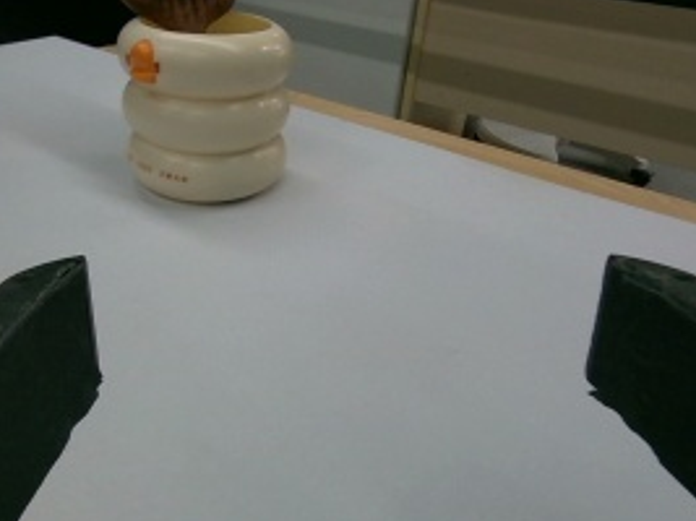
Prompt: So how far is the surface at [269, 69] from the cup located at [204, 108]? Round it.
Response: around 4 centimetres

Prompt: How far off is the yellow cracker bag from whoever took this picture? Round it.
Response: No yellow cracker bag in view, so I can't say.

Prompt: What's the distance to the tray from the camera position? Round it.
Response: No tray in view, so I can't say.

